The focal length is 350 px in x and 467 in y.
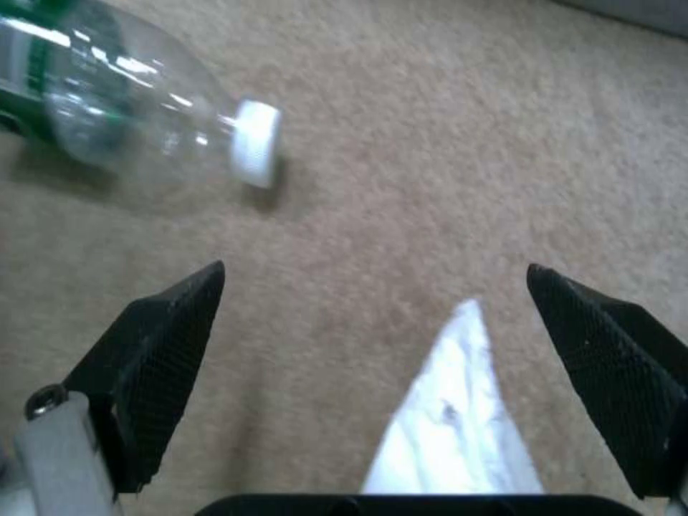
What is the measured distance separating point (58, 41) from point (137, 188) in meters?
0.057

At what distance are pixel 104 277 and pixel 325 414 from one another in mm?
118

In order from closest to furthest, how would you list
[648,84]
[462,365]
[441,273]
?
[462,365], [441,273], [648,84]

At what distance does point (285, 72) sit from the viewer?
21.9 centimetres

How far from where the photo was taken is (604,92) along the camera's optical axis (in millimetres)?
239

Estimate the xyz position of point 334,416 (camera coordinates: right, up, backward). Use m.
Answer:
(-0.004, -0.054, -0.159)

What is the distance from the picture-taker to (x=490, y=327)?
0.179 m

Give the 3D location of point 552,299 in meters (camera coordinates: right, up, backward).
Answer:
(0.065, -0.010, -0.107)

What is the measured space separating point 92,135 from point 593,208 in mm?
274

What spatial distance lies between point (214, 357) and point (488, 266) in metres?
0.145

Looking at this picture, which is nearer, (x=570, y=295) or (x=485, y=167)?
(x=570, y=295)

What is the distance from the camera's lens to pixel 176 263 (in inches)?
6.88

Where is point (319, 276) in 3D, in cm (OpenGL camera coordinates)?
(-1.2, -0.8, -17.9)

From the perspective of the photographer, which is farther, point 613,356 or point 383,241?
point 383,241

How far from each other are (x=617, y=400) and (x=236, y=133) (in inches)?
6.22

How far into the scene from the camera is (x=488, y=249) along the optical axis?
19.2cm

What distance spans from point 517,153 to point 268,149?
15.2 centimetres

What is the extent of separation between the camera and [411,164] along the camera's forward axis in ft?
0.671

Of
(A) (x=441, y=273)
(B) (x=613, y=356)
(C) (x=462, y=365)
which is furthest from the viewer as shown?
(A) (x=441, y=273)

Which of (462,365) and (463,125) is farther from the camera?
(463,125)

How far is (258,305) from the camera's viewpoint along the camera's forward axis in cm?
17.1

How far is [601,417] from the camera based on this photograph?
8.8 centimetres

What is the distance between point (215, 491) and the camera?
0.478 ft
